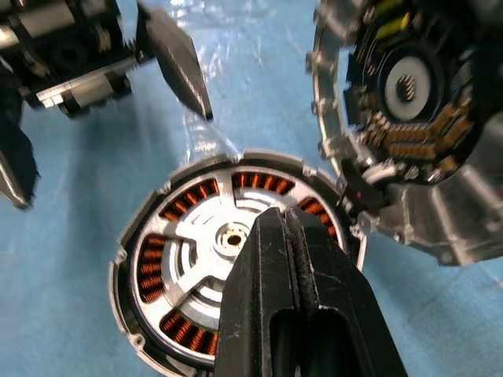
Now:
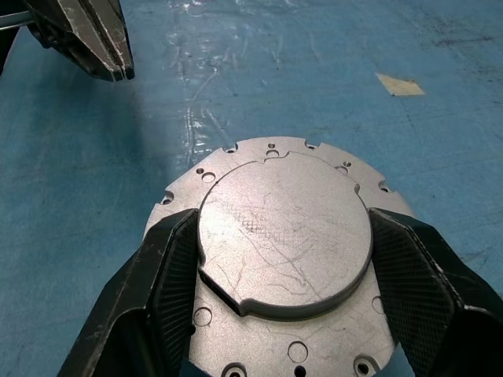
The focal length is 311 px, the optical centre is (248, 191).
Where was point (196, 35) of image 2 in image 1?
hidden
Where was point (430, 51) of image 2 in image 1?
hidden
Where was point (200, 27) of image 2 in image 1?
hidden
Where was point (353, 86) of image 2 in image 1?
hidden
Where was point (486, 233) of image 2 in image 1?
hidden
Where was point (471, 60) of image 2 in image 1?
hidden
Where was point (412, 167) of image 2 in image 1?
hidden
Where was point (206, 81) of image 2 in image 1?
hidden
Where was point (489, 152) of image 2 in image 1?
hidden
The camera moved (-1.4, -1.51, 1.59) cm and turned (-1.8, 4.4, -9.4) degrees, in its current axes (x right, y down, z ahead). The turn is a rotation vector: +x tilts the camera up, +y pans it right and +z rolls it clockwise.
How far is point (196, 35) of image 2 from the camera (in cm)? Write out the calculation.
Same point in image 1: hidden, so can't triangulate
Estimated depth ≈ 24.5 cm
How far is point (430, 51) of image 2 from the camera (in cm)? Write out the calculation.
Same point in image 1: hidden, so can't triangulate
Estimated depth ≈ 23.6 cm
